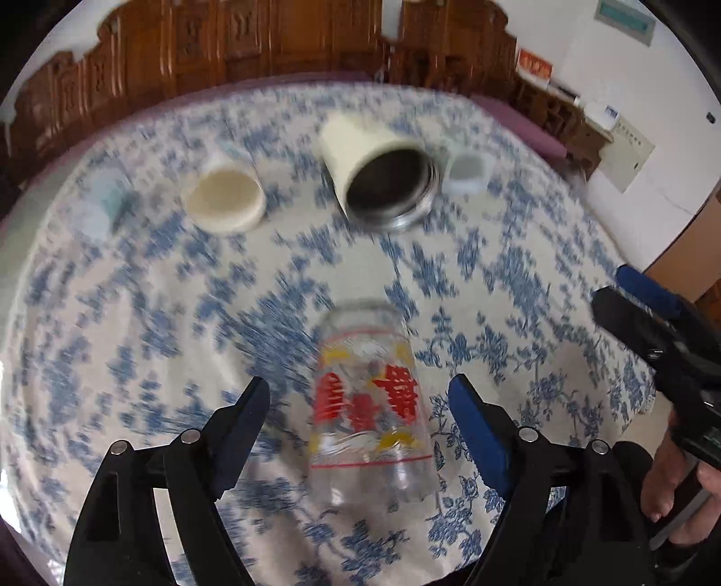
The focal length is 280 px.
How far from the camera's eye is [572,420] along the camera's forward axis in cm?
18.0

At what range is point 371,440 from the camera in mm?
110

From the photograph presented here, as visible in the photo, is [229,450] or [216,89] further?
[216,89]

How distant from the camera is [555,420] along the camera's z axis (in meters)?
0.179

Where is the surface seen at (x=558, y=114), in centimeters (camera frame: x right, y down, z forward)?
(96.2, -93.0, 83.4)

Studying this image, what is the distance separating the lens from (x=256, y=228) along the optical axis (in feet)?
0.787

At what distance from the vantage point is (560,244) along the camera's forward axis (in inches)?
11.66

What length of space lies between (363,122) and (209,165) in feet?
0.480

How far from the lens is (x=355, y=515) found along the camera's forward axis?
137mm

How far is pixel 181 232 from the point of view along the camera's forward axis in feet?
0.749

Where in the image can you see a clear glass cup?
(370, 406)

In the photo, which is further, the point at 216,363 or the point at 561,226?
the point at 561,226

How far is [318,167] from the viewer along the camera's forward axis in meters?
0.298

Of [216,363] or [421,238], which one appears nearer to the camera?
[216,363]

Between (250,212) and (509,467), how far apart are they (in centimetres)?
25.6

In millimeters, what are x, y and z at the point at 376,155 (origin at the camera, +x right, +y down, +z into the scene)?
(12, -110, 180)

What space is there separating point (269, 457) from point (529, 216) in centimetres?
39.6

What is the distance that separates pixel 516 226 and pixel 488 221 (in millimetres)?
44
